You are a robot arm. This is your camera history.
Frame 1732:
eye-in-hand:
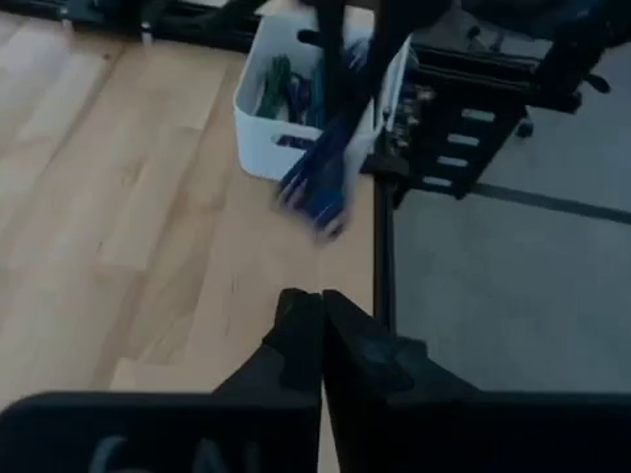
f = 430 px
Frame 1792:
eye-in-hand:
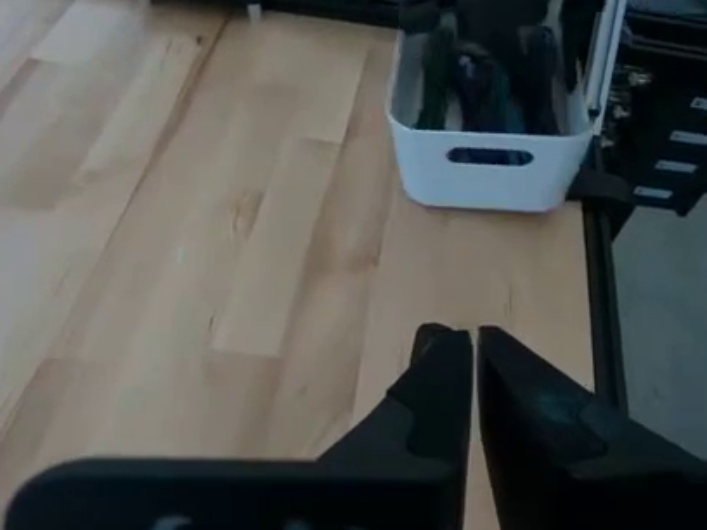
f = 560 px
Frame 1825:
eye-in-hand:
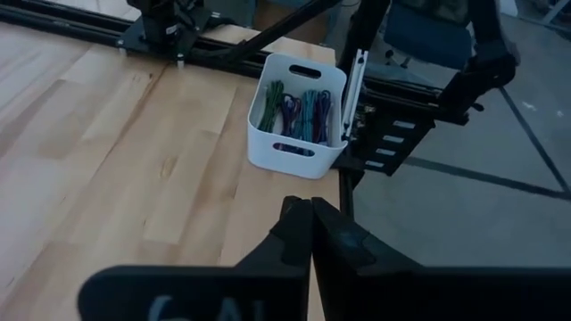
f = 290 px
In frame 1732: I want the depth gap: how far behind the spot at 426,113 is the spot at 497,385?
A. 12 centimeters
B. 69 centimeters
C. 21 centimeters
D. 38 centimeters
B
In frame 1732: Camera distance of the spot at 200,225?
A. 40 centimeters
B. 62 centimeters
A
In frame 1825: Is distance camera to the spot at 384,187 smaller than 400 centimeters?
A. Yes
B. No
A
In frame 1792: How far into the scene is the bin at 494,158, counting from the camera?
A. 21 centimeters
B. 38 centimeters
B
